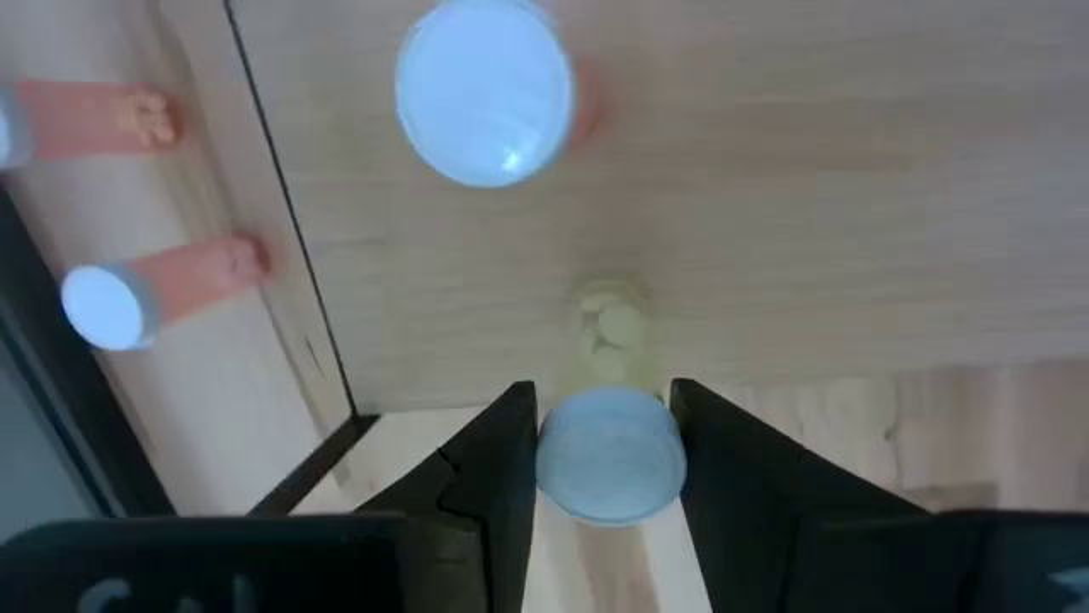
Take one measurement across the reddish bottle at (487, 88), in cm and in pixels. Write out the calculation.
Physical span ≈ 2.5 cm
Endpoints: (410, 144), (557, 38)
Span in the image = √((557 − 410)² + (144 − 38)²) = 181 px
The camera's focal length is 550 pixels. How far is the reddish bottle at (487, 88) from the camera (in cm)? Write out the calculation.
Distance from the camera = focal length × physical span ÷ span in the image = 550 × 2.5 ÷ 181 = 7.6 cm
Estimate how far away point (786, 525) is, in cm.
6.1
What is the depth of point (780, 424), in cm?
20.0
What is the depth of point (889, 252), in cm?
13.1
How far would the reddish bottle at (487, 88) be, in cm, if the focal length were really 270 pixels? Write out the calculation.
Distance from the camera = focal length × physical span ÷ span in the image = 270 × 2.5 ÷ 181 = 3.7 cm
